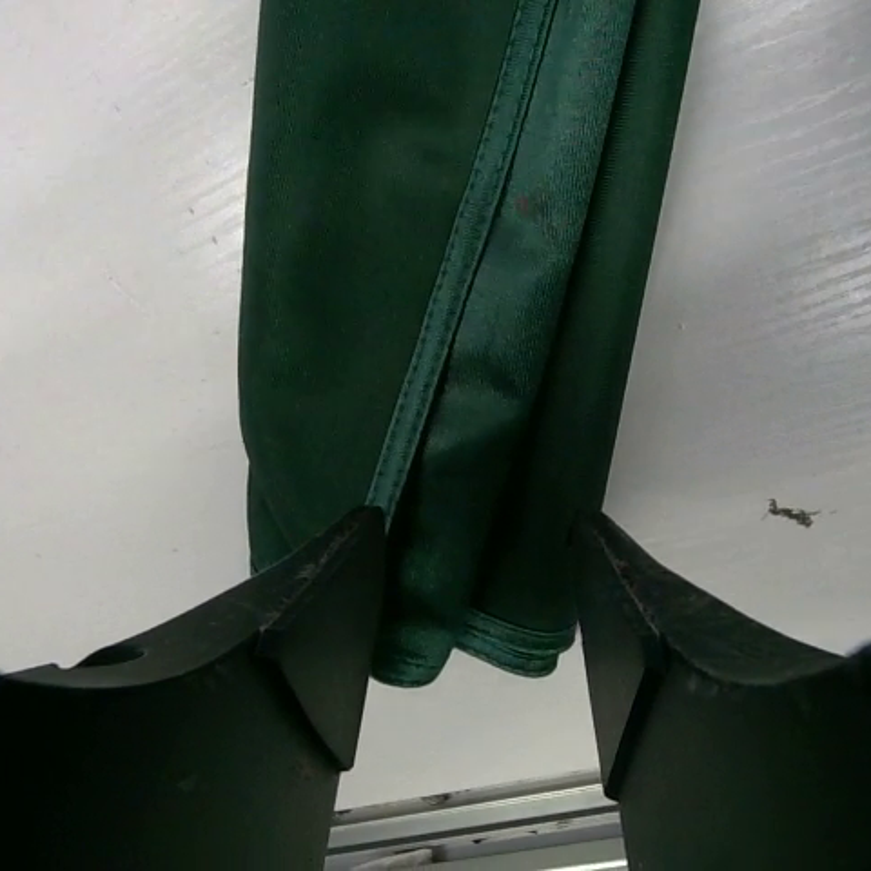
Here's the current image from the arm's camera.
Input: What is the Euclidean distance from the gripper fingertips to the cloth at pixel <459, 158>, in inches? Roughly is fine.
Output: 3
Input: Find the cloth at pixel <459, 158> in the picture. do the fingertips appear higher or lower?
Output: lower
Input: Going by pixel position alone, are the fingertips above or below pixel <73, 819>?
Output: above
